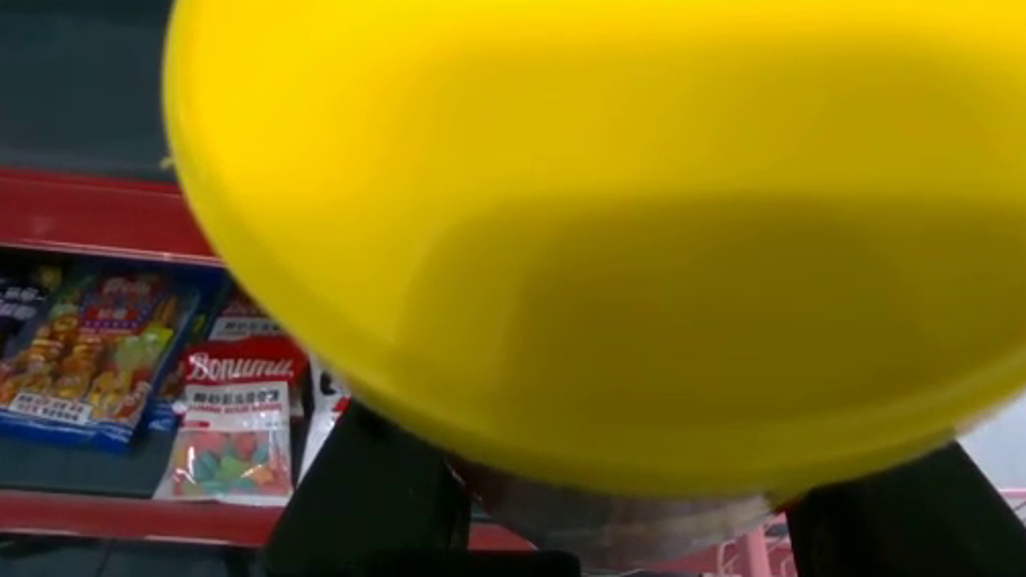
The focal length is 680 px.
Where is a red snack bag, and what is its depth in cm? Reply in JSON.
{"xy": [229, 459], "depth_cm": 65.7}
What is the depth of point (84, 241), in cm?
33.5
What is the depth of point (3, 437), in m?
0.659
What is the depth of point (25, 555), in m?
0.944
